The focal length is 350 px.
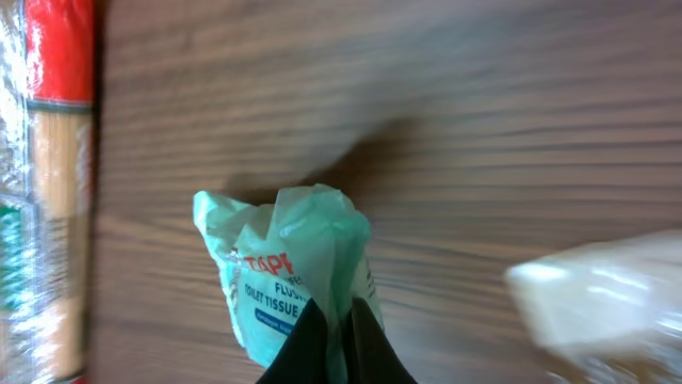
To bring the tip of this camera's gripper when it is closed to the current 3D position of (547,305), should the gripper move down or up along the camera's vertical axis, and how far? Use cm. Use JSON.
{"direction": "down", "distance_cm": 2.4}

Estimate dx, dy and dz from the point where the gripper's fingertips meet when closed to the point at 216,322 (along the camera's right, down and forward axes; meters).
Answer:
(-0.076, 0.048, 0.121)

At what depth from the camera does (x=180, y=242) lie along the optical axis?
0.21 metres

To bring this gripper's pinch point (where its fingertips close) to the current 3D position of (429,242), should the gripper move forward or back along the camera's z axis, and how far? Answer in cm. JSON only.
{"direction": "forward", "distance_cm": 8.4}

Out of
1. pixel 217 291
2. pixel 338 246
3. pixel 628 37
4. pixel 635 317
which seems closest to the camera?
pixel 338 246

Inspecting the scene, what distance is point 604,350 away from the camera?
0.17 m

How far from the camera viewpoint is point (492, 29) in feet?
0.50

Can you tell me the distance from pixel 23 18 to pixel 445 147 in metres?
0.20

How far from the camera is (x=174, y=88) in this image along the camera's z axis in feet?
0.61

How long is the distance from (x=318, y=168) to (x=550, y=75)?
115 millimetres

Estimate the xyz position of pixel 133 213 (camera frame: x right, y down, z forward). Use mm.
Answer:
(-125, 14, 210)

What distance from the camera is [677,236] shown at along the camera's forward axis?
0.16 meters

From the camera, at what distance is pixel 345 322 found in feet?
0.27

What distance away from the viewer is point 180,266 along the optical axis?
212mm

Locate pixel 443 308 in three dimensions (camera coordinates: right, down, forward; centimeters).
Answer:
(5.7, 6.4, 18.5)

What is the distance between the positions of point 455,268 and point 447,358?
0.181 ft

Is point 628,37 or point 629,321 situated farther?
point 629,321

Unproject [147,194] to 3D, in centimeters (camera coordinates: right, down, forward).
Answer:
(-11.3, 0.2, 20.5)

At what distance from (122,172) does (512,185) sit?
21.6cm

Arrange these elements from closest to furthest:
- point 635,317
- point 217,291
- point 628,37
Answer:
point 628,37, point 635,317, point 217,291

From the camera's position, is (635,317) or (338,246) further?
(635,317)

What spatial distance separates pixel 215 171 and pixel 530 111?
0.16 m

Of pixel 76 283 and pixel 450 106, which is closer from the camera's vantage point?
pixel 450 106

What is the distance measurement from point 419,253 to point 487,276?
0.04 metres

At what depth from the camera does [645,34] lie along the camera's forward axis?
142 mm

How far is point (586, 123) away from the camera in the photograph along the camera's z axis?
15.3 cm

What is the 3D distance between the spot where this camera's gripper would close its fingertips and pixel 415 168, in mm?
98
